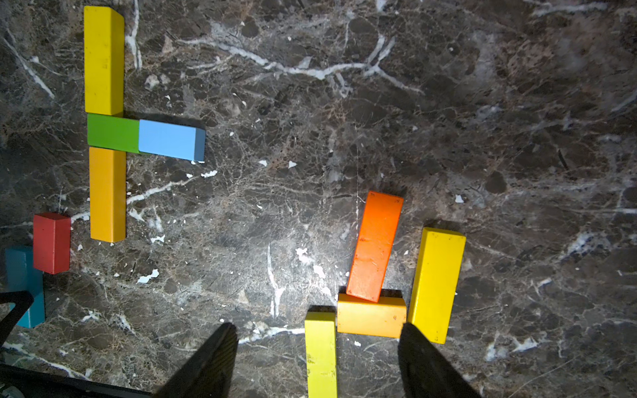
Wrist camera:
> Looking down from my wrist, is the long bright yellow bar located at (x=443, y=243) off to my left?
no
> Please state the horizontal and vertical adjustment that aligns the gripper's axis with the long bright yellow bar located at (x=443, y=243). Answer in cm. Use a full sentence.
The sideways and vertical offset from the gripper's axis to the long bright yellow bar located at (x=443, y=243) is 10.4 centimetres right and 2.2 centimetres down.
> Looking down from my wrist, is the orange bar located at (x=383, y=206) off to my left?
no
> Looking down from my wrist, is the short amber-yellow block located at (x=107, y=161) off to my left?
yes
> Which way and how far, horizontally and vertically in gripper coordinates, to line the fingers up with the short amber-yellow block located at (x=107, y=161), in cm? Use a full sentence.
Aligning the claw with the short amber-yellow block located at (x=107, y=161) in the gripper's frame takes 21.2 centimetres left and 2.3 centimetres up.
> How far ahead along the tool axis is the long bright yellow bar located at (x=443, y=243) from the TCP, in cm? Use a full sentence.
The forward offset of the long bright yellow bar located at (x=443, y=243) from the gripper's fingertips along the tool axis is 8.9 centimetres.
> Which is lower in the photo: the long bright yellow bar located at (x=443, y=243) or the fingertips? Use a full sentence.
In the photo, the fingertips appear lower than the long bright yellow bar located at (x=443, y=243).
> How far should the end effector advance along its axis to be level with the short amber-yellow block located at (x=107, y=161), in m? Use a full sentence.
The approach depth from the fingertips to the short amber-yellow block located at (x=107, y=161) is about 0.155 metres.
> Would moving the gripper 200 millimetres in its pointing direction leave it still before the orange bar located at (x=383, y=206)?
no
